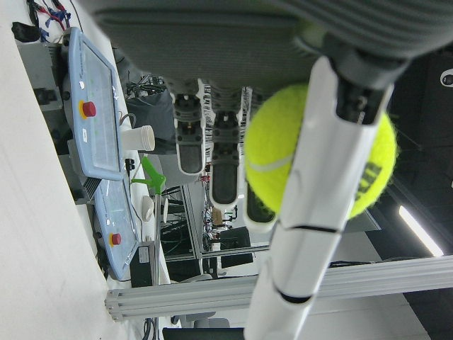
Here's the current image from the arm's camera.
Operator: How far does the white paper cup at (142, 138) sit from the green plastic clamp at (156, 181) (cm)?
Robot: 24.4
